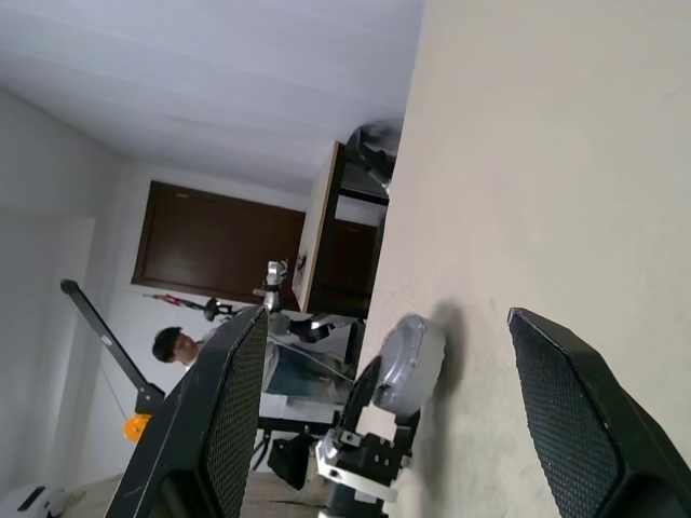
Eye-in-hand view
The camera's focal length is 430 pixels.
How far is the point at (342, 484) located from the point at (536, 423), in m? About 0.275 meters
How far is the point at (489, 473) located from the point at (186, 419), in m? About 0.279 meters
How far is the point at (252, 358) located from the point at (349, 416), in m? About 0.292 meters
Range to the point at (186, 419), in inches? About 2.6 inches
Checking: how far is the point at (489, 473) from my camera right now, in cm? About 28.4 centimeters
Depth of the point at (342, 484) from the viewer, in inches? About 12.8 inches
